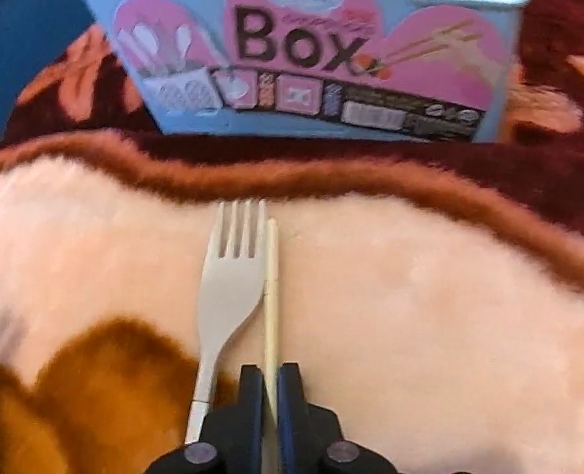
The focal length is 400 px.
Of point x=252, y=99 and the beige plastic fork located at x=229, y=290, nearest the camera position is the beige plastic fork located at x=229, y=290.
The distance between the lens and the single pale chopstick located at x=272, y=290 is 5.5 inches.
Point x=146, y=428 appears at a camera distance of 4.8 inches.
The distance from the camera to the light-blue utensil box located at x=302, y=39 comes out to 5.6 inches.
